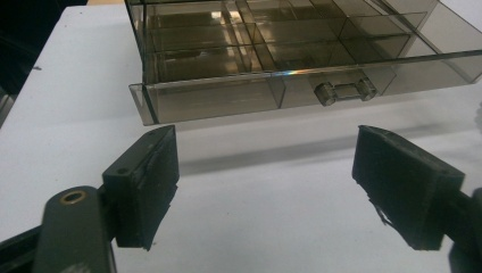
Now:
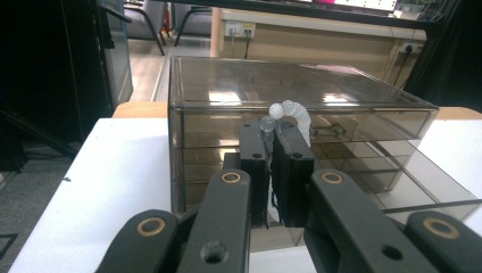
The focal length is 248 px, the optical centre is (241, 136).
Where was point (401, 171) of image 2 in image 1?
[415, 35]
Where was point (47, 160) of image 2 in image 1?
hidden
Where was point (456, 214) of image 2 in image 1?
[471, 69]
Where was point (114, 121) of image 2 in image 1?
[84, 8]
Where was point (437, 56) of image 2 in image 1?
out of view
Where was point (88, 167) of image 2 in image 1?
[58, 55]
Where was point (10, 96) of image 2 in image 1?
out of view
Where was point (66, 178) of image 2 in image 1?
[36, 67]
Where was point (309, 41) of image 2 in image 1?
out of view
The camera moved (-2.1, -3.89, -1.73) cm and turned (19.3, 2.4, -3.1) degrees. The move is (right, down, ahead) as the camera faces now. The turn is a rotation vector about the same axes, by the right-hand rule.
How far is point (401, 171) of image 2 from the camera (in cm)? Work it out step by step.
Match in image 1: (415, 35)
Lens distortion: small
Corrected for the turn = (415, 35) rotated by (-19.3, -2.4, 3.1) degrees = (392, 133)
Shift in y = 133 - 171 = -38 px
Pixels from centre = 133 - 136 = -3 px
Depth = (focal length × move down - pixels from centre × move ahead) / shift = (248 × (-3.89) - (-3) × (-1.73)) / (-38) = (-964.72 - 5.19) / (-38) = -969.91 / (-38) = 25.5 cm
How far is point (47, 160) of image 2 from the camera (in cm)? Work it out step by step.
Match in image 1: hidden, so can't triangulate
Depth ≈ 116.7 cm
